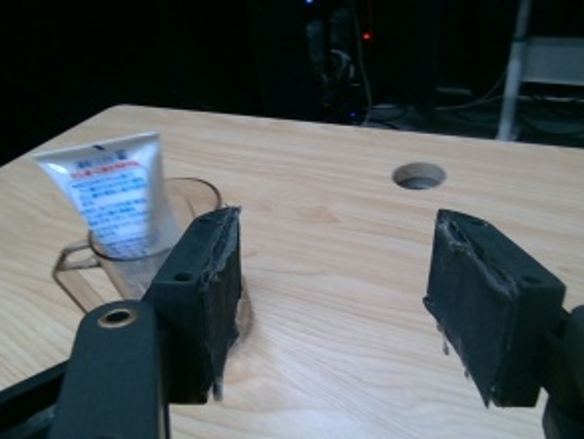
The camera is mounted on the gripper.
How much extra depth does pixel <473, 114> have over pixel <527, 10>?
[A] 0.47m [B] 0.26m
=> [A]
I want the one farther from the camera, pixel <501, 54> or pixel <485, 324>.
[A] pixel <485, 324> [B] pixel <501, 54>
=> [B]
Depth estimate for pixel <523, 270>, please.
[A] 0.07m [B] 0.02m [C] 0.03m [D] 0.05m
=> [A]
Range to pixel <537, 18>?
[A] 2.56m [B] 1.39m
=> [B]
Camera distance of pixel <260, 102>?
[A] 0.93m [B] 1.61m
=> [B]
